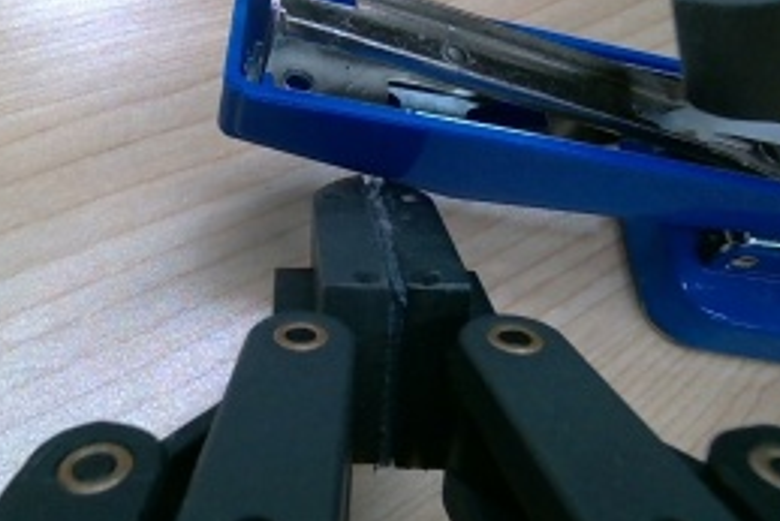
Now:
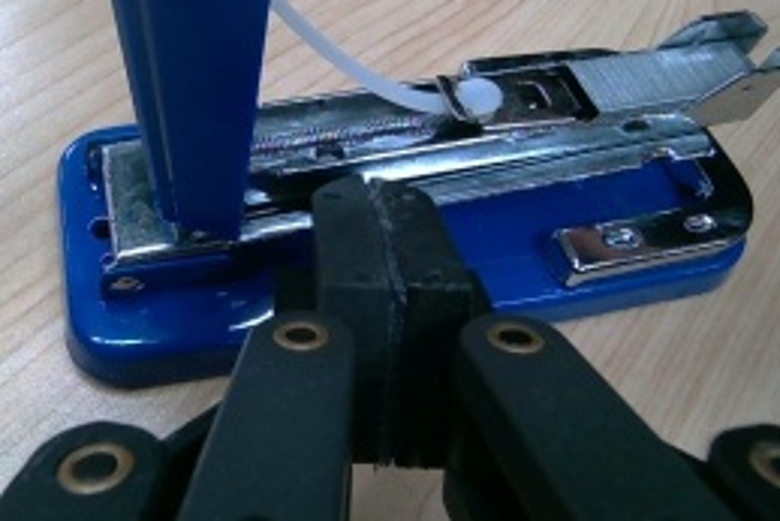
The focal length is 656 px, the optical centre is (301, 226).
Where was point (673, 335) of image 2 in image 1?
out of view
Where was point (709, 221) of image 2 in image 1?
out of view
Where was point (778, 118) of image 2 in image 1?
out of view
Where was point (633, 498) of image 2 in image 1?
on the gripper
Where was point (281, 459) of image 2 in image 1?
on the gripper
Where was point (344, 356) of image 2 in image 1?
on the gripper
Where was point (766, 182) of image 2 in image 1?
out of view
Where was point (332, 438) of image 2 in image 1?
on the gripper
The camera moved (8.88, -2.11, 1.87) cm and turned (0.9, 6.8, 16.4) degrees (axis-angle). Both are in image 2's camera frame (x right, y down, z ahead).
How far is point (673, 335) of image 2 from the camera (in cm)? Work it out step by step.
In image 1: out of view, so can't triangulate
Depth by eye ~ 12.8 cm
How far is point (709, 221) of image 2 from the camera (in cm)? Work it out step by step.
In image 1: out of view, so can't triangulate
Depth by eye ~ 12.3 cm
